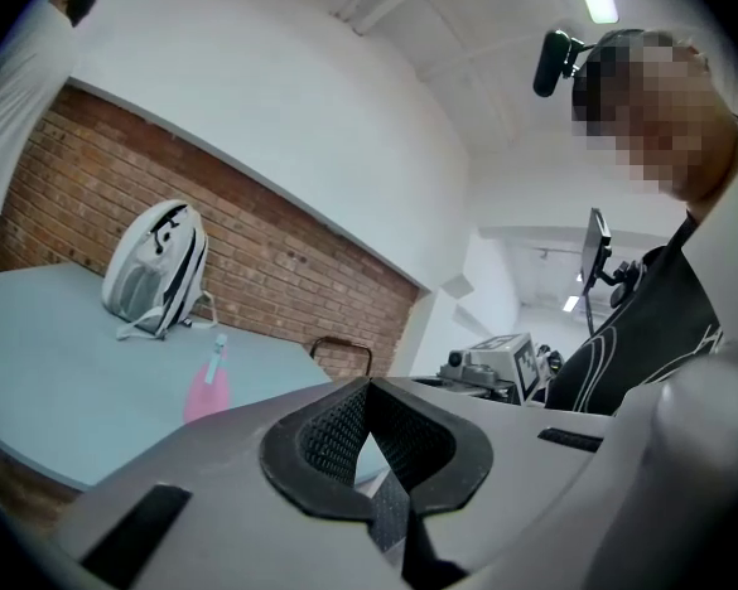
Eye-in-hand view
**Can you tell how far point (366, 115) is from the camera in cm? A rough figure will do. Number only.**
89

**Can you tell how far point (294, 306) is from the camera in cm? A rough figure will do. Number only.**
100

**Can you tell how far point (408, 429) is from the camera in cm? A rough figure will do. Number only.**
8

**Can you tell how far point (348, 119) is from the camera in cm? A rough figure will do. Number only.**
83

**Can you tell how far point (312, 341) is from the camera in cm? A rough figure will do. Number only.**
110

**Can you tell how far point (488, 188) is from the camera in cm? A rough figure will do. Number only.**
156

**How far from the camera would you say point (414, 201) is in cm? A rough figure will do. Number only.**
125

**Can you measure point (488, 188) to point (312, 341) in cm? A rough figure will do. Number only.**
209

